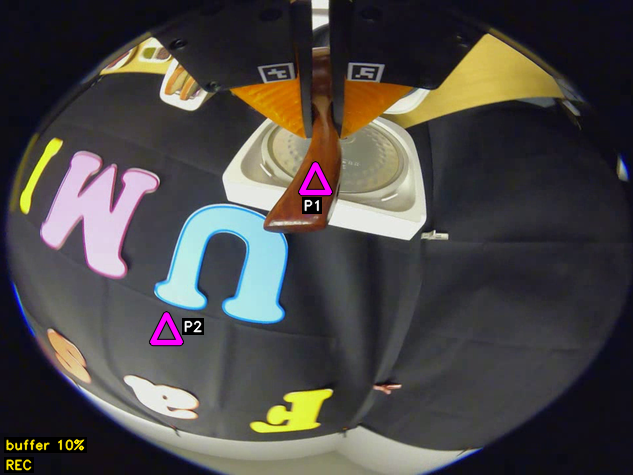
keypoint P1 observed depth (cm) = 10
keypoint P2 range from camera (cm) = 39
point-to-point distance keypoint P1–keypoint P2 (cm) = 57
